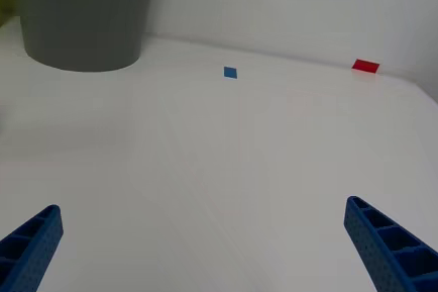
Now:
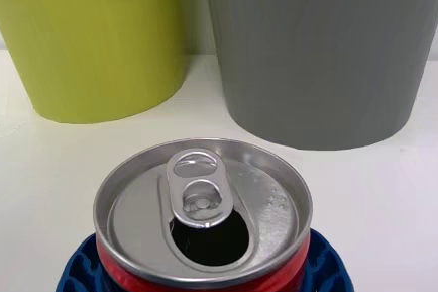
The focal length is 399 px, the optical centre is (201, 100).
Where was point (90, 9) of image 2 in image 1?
out of view
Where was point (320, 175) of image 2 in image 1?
[67, 80]
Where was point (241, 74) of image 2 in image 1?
[29, 21]
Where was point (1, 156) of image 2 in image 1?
out of view
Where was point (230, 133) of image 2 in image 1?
[21, 59]
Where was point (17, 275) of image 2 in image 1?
out of view
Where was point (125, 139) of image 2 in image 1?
out of view
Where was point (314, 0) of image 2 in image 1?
out of view
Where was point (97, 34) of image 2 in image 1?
out of view
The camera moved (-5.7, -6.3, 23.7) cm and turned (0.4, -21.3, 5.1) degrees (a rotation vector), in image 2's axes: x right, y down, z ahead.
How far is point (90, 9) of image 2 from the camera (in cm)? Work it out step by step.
In image 1: out of view, so can't triangulate
Estimated depth: about 30.5 cm
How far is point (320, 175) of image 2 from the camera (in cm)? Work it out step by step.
In image 1: (67, 80)
Lens distortion: small
With the camera's turn undone = (67, 80) rotated by (-0.4, 21.3, -5.1) degrees = (219, 89)
Shift in x = 219 - 320 = -101 px
Pixels from centre = 219 - 201 = 18 px
Depth = (focal length * move right - pixels from centre * move ahead) / shift = (399 * (-5.7) - 18 * 23.7) / (-101) = (-2274.3 - 426.6) / (-101) = -2700.9 / (-101) = 26.7 cm
